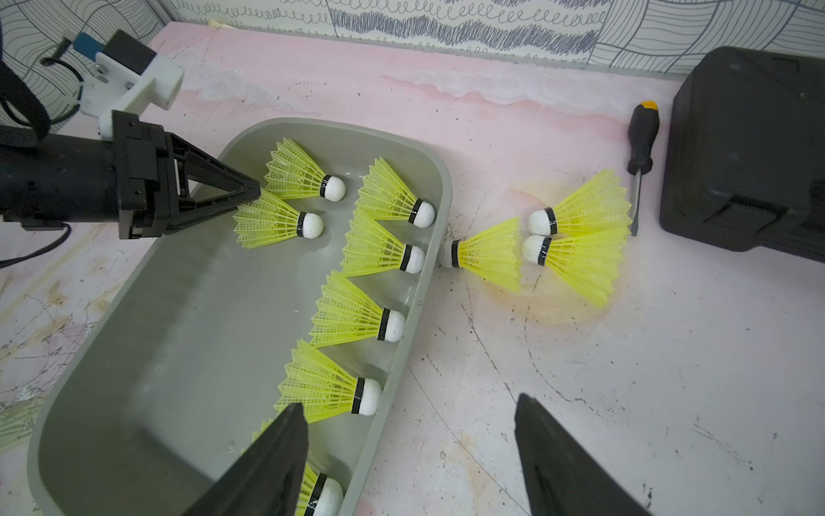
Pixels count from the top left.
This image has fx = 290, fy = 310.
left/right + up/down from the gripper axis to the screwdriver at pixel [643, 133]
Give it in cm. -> 24.9 cm right / 5.6 cm up
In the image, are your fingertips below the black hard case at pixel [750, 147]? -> yes
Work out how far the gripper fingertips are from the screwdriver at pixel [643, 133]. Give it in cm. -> approx. 37.0 cm
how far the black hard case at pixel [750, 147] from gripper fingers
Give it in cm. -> approx. 34.0 cm
